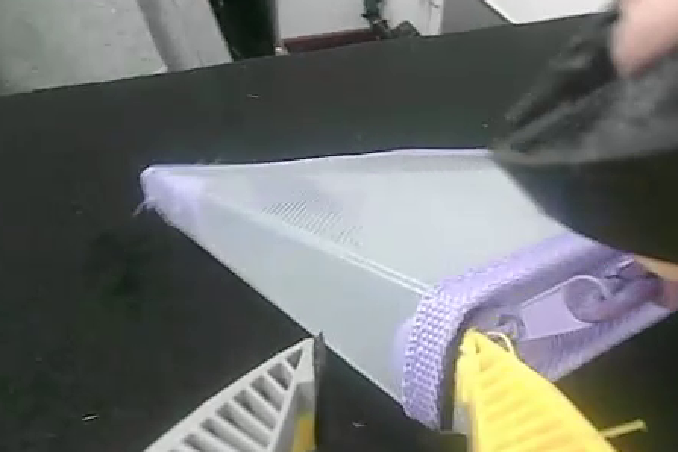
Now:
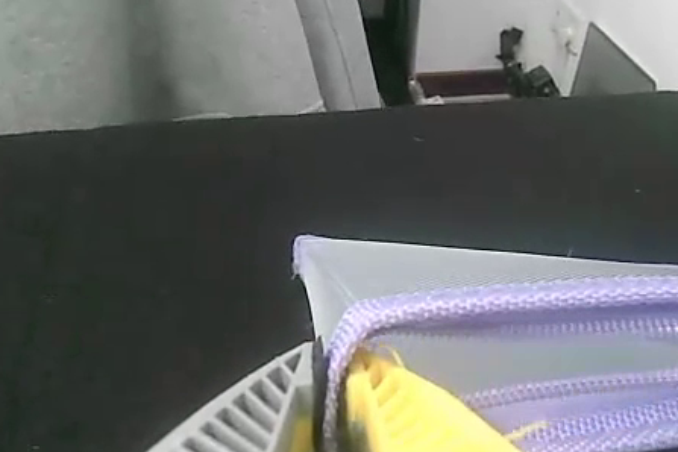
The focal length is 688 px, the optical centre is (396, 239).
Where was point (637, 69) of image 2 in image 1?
[496, 13]
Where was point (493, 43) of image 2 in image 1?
[357, 1]
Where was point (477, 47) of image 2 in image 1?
[341, 7]
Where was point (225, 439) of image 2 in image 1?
on the gripper
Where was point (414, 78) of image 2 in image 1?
[281, 44]
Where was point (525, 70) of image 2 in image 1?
[391, 27]
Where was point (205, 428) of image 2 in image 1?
on the gripper
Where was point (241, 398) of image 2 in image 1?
on the gripper
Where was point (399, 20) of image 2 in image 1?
out of view
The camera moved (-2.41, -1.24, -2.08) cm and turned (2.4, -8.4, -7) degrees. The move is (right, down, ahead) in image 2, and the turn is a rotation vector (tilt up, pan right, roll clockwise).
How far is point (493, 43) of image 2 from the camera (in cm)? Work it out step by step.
Match in image 1: (357, 1)
Lens distortion: small
With the camera's turn undone = (357, 1) rotated by (-2.4, 8.4, 7) degrees = (485, 35)
Shift in x = 485 - 493 = -8 px, too small to triangulate
Estimated depth ≈ 166.2 cm
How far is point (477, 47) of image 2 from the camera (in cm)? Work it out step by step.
Match in image 1: (341, 7)
Lens distortion: small
With the camera's turn undone = (341, 7) rotated by (-2.4, 8.4, 7) degrees = (469, 39)
Shift in x = 469 - 477 = -8 px, too small to triangulate
Estimated depth ≈ 166.8 cm
